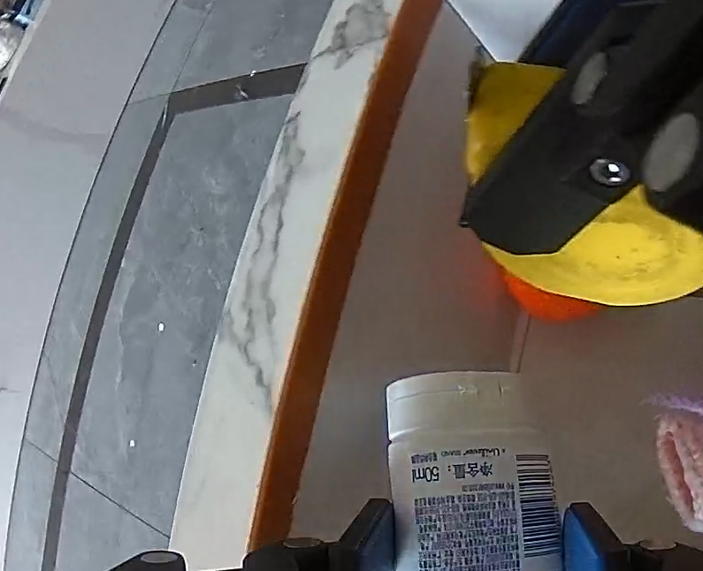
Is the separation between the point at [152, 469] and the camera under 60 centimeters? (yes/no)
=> No.
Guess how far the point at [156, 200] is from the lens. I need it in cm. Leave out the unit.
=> 123.8
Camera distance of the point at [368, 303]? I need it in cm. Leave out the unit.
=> 19.8
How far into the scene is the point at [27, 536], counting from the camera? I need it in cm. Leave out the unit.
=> 124.0
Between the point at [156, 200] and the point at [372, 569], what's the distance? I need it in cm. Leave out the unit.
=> 120.4
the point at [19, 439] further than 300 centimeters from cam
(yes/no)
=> No.
